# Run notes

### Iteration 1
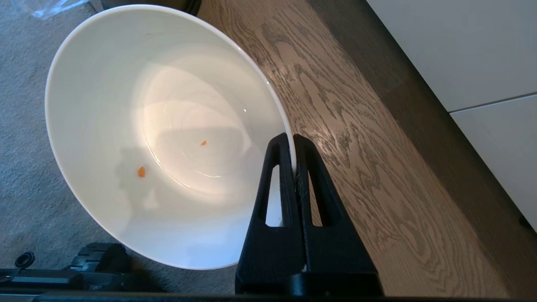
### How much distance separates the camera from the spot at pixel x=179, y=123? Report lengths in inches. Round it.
7 inches

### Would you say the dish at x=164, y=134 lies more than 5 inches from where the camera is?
yes


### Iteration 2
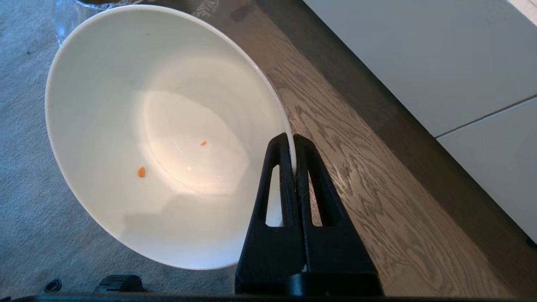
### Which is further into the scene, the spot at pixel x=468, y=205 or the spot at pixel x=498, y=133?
the spot at pixel x=468, y=205

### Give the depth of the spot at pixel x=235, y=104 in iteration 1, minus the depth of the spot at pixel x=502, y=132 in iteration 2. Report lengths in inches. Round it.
-12 inches


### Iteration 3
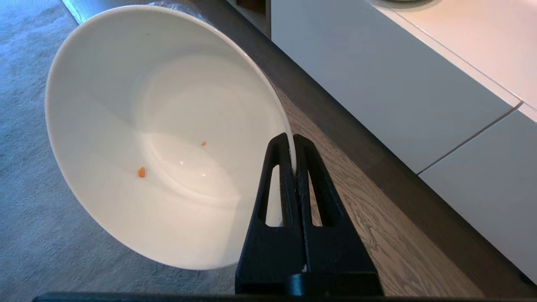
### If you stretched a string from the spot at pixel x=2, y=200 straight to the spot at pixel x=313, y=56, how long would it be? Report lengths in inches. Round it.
38 inches

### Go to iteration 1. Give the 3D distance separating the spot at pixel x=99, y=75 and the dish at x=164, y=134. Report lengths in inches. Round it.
2 inches

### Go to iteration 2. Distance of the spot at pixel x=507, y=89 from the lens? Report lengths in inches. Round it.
15 inches

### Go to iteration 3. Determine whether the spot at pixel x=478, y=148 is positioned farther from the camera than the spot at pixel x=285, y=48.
no

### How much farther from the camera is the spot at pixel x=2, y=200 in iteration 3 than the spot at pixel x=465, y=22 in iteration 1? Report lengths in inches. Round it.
15 inches

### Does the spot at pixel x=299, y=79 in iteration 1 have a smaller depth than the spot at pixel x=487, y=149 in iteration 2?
no

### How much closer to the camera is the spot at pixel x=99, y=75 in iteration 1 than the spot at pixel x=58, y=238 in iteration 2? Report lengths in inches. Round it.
21 inches

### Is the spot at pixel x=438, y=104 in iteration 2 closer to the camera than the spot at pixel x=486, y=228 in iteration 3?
yes

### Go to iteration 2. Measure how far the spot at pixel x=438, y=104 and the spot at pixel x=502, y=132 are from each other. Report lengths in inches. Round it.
5 inches

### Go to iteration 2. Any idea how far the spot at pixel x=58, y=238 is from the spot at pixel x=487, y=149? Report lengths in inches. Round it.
38 inches

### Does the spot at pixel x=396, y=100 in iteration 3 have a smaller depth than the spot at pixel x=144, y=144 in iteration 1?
no

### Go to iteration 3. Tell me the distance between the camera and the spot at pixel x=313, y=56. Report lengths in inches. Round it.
29 inches

